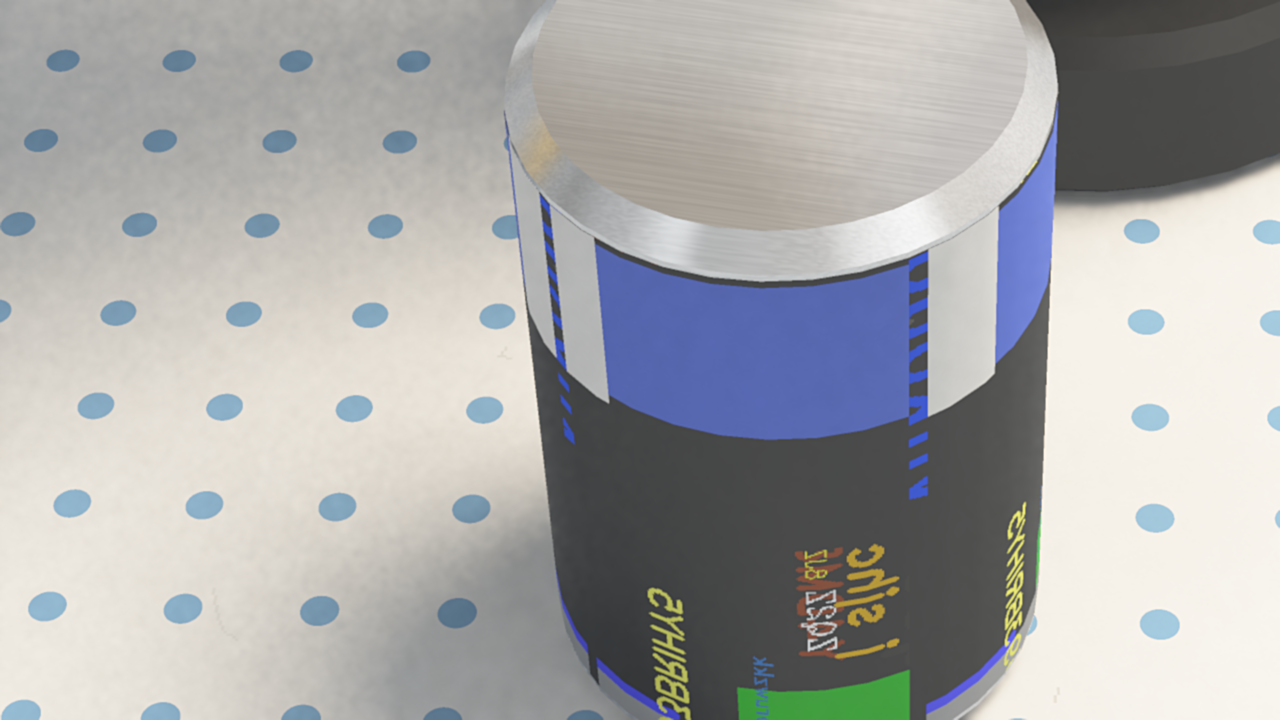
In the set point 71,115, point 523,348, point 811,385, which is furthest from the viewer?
point 71,115

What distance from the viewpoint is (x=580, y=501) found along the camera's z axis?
49.5 centimetres

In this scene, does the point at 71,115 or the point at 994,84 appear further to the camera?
the point at 71,115

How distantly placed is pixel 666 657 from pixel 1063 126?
13.4 centimetres

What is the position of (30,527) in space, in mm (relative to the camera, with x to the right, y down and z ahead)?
(-98, 27, 561)

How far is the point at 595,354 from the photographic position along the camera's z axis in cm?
46.6

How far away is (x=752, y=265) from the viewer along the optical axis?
1.447ft

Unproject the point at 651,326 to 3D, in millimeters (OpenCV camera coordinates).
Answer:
(2, -4, 454)

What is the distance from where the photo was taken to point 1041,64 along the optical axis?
46.3cm

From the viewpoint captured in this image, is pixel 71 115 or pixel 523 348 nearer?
pixel 523 348

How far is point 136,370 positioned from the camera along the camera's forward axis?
1.918 feet

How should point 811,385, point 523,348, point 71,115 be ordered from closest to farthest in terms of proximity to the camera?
point 811,385 → point 523,348 → point 71,115

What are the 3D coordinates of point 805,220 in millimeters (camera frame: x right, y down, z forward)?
(21, -18, 442)

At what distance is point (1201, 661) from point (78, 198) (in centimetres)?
21.7

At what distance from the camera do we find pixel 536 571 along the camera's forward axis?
0.55 metres

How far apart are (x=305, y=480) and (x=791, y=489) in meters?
0.12

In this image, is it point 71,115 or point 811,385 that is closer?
point 811,385

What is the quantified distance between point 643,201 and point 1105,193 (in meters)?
0.17

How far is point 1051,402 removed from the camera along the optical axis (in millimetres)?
568

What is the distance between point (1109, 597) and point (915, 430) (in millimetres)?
84

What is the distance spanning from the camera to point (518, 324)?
58.7 cm

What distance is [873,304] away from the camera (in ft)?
1.47

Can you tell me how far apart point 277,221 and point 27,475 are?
6.9 centimetres
